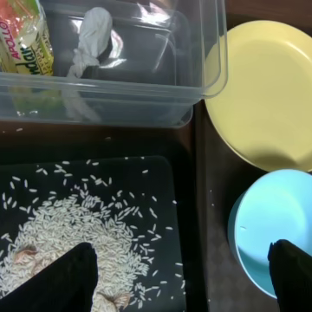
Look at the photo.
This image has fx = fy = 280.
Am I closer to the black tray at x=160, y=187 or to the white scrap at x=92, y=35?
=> The black tray
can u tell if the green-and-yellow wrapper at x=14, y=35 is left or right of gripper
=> Left
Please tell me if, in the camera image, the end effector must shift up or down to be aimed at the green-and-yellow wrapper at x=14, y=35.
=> Up
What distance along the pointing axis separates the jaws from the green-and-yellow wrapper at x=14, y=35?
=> 19.9 centimetres
